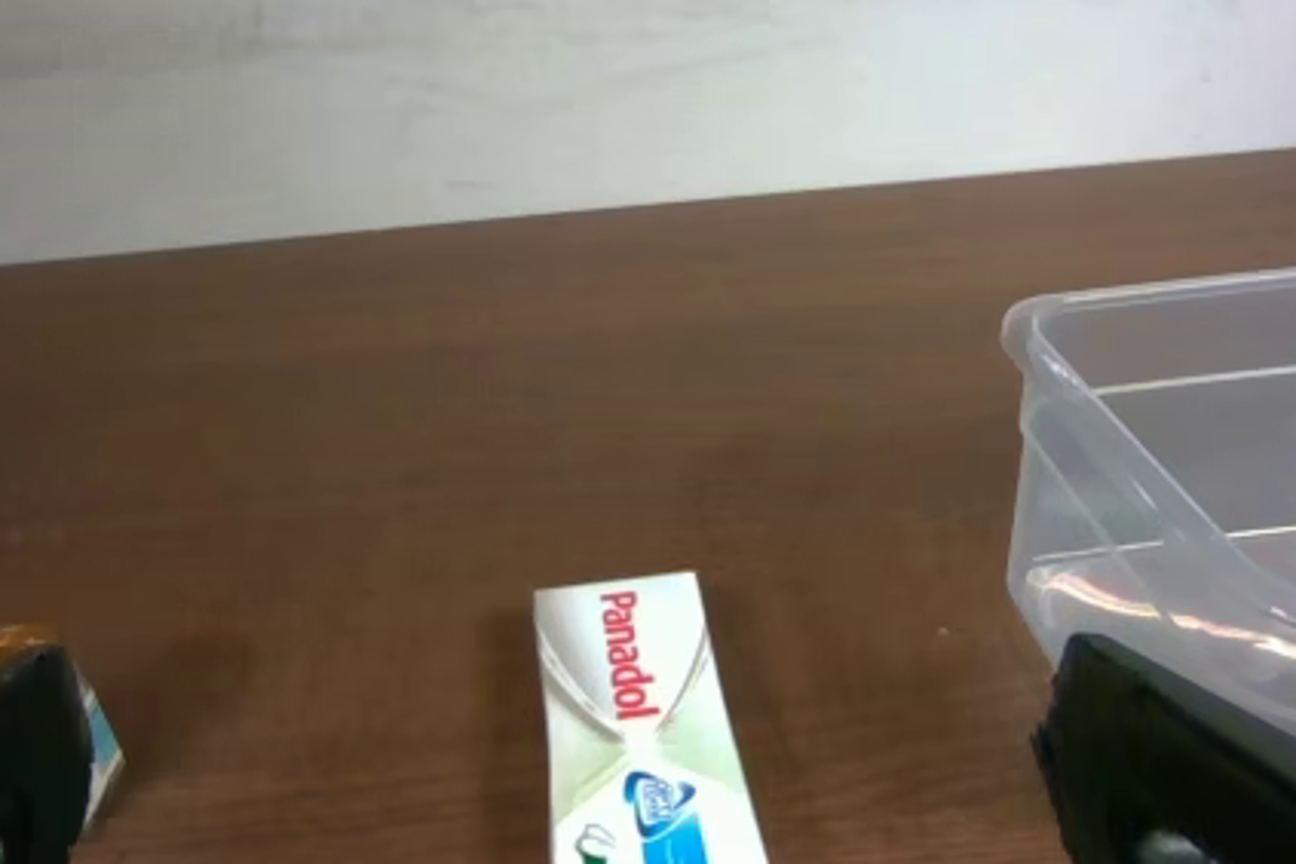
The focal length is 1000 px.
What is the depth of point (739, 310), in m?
0.497
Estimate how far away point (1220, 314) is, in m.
0.293
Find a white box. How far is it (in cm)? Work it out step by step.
Pixel: (651, 798)
Edge pixels: (550, 744), (730, 731)
Apparent size = sqrt((730 - 550)^2 + (744 - 731)^2) = 180 px
Actual size: about 4.6 cm
Distance from the camera = focal length * actual size / apparent size = 1000 * 4.6 / 180 = 25.6 cm
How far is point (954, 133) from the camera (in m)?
0.609
